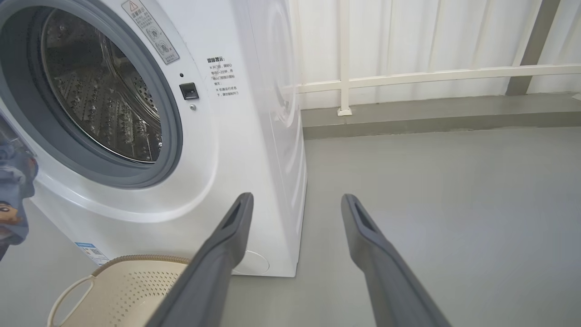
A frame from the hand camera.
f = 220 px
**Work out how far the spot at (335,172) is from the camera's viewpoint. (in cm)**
approximately 84.7cm

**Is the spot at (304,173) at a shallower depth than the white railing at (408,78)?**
yes

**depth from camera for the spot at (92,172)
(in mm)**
approximately 423mm

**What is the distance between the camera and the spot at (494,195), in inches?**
approximately 25.0in

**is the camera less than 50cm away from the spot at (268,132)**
yes

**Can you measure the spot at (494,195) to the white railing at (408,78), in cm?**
approximately 58.8cm

